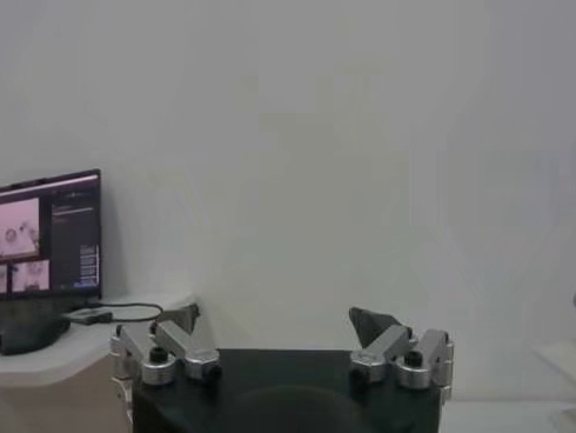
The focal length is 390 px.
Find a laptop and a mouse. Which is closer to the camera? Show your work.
Laptop: pixel (32, 252), depth: about 75.5 cm
Mouse: pixel (27, 335), depth: about 45.6 cm
Depths: 45.6 < 75.5
Closer: mouse
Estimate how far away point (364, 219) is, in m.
0.632
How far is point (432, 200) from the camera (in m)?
0.607
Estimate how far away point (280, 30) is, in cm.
67.5
